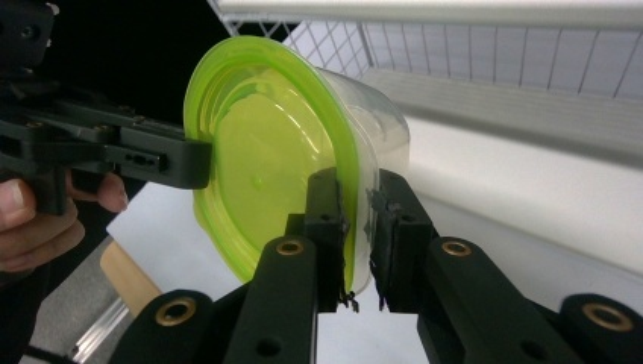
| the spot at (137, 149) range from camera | 15cm |
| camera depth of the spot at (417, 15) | 17cm |
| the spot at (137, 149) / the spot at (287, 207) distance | 8cm |
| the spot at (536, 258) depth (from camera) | 26cm |
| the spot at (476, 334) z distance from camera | 5cm |
